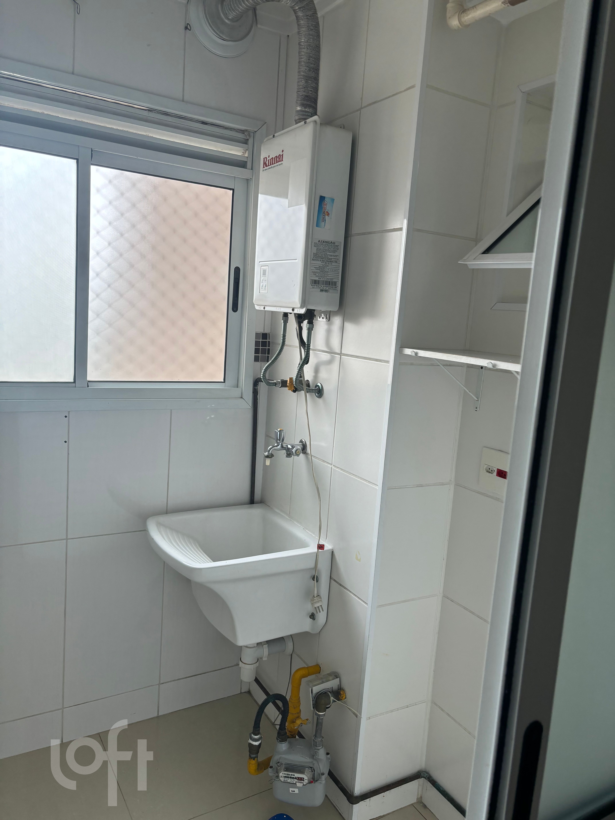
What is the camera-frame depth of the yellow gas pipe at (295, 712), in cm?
195.6
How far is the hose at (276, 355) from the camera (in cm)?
198.9
